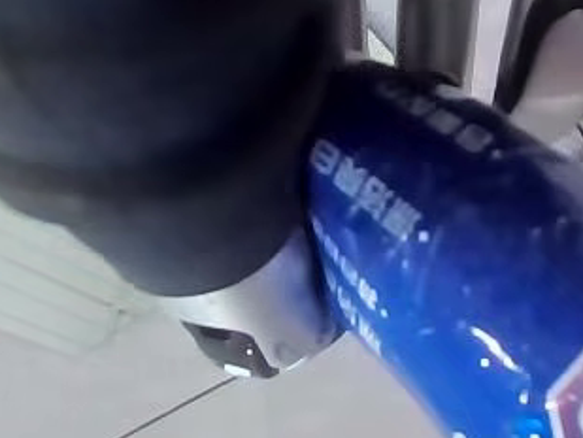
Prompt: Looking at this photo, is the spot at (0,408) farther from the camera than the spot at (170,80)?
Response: Yes.

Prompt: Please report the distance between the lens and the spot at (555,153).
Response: 3 in.

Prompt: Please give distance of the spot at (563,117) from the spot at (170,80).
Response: 3 in.

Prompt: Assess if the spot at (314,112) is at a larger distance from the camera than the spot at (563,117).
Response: No.

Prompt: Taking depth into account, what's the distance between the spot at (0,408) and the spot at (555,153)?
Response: 33 in.

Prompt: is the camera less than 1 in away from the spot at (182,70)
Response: No.

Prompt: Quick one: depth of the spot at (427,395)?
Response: 3 in.

